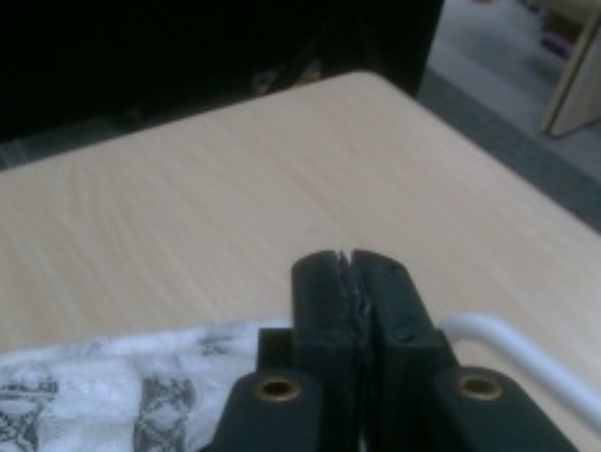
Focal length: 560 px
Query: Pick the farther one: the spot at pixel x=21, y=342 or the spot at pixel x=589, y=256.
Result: spot at pixel x=589, y=256
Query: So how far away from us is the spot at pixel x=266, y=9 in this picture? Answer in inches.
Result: 53.6
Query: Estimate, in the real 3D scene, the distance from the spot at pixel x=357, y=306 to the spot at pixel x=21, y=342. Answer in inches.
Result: 12.7
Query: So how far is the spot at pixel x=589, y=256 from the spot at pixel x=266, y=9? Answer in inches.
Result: 43.5
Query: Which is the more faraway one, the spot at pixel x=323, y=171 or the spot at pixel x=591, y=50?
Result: spot at pixel x=591, y=50
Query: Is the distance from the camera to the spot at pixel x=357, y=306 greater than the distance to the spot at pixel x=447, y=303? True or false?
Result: False.
